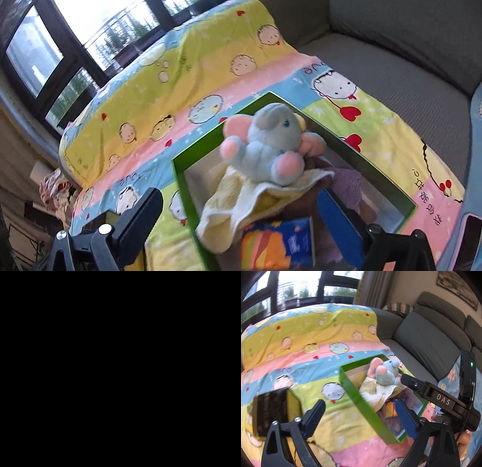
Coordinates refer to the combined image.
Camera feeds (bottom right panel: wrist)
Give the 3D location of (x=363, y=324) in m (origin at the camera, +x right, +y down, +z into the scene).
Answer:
(0.015, -0.324, 0.543)

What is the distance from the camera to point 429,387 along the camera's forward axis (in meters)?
0.09

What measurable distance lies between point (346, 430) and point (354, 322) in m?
0.55

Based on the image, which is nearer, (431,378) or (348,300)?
(431,378)

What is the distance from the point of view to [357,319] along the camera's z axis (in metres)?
0.51

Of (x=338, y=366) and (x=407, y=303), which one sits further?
(x=407, y=303)

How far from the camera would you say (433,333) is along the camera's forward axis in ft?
1.67

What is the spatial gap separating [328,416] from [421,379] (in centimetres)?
50.2

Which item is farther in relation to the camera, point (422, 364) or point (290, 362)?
point (422, 364)

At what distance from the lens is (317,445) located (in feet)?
0.56

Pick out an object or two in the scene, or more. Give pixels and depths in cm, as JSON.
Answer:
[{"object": "green-rimmed box", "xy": [361, 403], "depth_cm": 23.4}, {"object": "colourful tissue pack", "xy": [390, 408], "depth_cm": 22.2}, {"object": "pale yellow towel", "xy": [373, 391], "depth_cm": 26.0}, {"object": "grey sofa", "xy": [429, 341], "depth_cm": 52.7}, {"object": "cartoon-print sheet", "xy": [313, 334], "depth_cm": 42.9}]

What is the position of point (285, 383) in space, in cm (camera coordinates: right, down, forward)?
(-27.9, 3.3, 26.1)

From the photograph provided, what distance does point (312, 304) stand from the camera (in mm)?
765

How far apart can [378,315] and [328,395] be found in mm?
641

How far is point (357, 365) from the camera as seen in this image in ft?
1.06

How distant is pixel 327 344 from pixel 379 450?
513 mm

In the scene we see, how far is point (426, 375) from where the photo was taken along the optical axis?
0.51m

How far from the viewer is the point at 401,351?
0.63m
